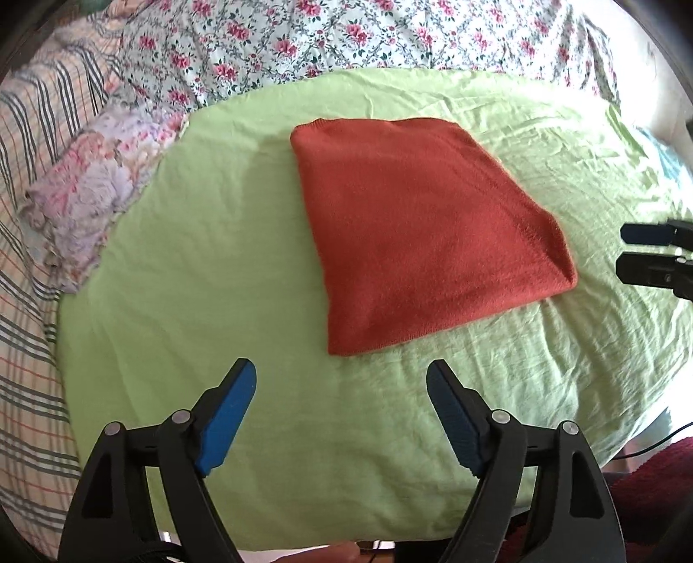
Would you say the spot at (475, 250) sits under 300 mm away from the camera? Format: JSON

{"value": true}

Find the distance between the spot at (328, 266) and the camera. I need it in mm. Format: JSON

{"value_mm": 208}

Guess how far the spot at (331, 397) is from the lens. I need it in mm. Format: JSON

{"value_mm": 196}

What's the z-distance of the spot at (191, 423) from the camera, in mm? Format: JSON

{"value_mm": 67}

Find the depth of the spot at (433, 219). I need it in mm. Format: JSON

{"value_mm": 218}

